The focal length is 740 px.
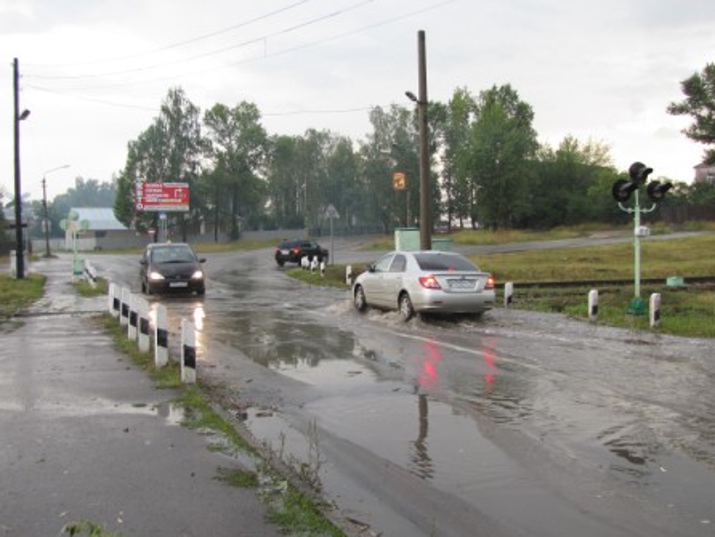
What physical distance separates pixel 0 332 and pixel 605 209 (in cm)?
6427

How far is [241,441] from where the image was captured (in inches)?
245

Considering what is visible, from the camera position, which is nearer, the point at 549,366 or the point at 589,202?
the point at 549,366

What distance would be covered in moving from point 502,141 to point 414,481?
6173 cm

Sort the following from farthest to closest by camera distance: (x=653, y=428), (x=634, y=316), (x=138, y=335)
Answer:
1. (x=634, y=316)
2. (x=138, y=335)
3. (x=653, y=428)

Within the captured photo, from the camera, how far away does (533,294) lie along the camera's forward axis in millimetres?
20075

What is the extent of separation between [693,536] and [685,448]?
6.26 ft

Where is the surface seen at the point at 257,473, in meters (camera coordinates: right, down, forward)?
(-0.74, 1.51, 5.38)

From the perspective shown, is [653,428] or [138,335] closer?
[653,428]

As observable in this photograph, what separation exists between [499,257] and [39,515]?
32.2m

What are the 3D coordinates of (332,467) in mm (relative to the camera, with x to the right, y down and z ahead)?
(-198, 1583, 5818)

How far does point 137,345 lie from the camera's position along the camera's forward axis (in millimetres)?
12007

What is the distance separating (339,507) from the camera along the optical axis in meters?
4.92

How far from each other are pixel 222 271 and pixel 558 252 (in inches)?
675

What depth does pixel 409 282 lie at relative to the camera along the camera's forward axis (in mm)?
15768

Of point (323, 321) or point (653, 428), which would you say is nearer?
point (653, 428)

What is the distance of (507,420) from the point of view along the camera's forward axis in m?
7.07

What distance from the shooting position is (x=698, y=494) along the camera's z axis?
5026 millimetres

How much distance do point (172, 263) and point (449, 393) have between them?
1645 cm

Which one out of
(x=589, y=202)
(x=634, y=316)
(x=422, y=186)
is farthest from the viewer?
(x=589, y=202)

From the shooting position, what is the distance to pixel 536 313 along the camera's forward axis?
16.9 meters

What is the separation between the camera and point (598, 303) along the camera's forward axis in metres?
16.9

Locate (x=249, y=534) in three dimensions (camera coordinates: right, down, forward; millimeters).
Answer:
(-629, 1546, 4231)
